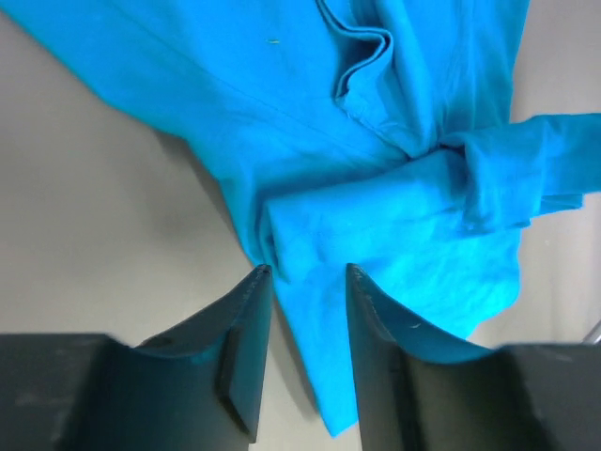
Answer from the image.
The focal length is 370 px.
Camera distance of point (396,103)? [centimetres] 19.0
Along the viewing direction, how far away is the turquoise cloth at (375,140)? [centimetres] 19.1
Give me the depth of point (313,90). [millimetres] 168
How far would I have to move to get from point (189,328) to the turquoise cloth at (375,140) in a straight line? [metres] 0.142
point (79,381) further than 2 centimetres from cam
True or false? true
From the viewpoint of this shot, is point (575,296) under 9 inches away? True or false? false
